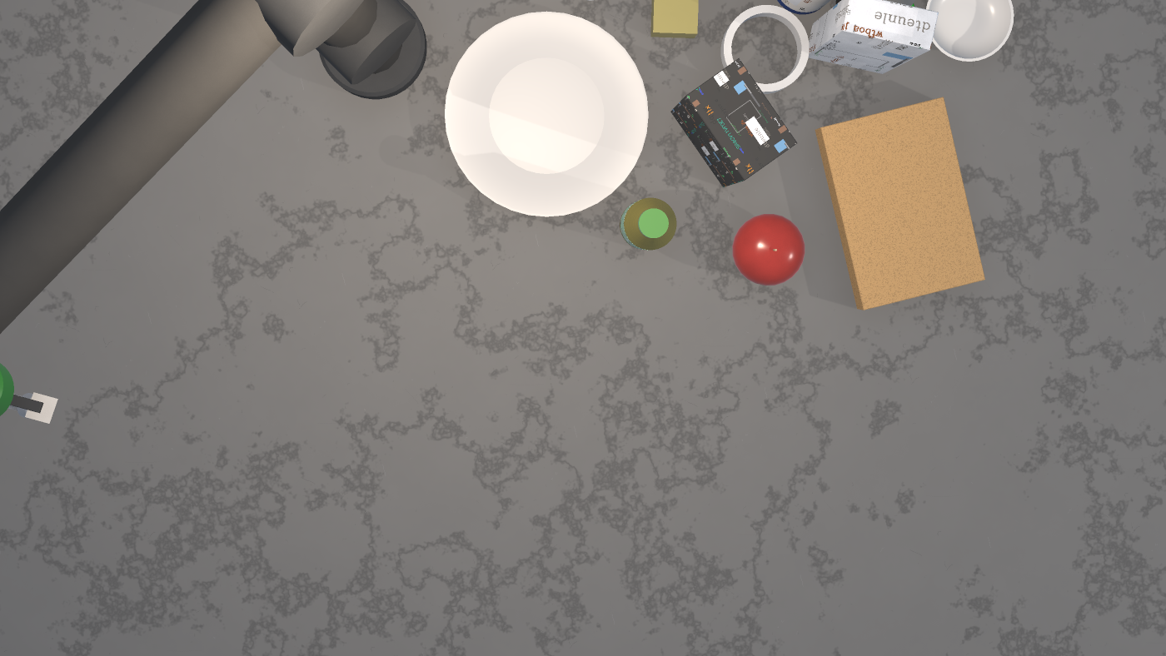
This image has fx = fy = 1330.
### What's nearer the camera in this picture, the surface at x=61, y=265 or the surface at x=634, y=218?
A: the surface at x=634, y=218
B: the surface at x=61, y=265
B

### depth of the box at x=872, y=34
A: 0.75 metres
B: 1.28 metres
B

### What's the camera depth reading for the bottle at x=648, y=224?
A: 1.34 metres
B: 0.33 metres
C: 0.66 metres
A

